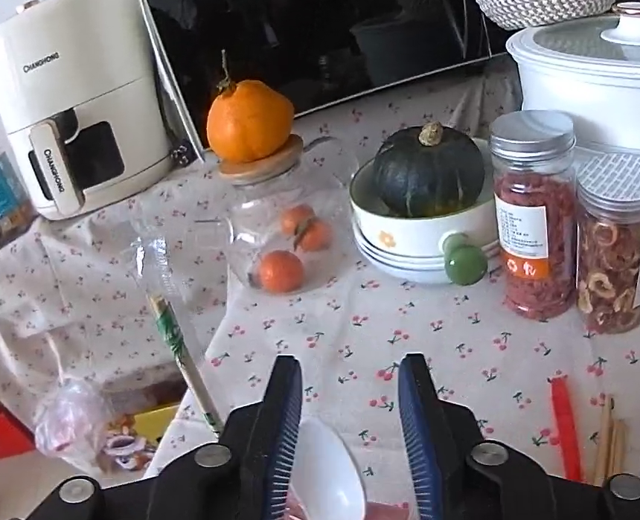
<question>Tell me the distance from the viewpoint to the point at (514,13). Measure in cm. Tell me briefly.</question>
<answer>Roughly 35.2 centimeters.</answer>
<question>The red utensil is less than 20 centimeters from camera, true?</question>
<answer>nope</answer>
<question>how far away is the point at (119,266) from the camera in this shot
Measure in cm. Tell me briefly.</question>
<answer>Around 57.1 centimeters.</answer>
